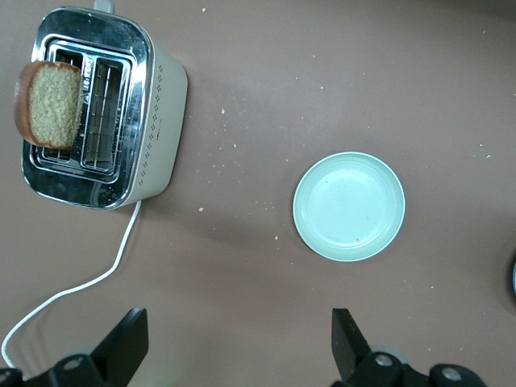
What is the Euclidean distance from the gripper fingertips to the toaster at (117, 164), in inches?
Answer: 12.3 in
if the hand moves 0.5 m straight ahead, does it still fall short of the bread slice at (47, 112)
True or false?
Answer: False
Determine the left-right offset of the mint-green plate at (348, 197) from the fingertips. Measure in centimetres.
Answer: Right 17.0 cm
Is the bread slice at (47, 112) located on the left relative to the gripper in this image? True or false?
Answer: True
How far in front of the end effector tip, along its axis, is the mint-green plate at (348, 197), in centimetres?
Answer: 40.8 cm
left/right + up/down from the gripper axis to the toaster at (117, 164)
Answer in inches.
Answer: Left 6.9 in, up 3.2 in
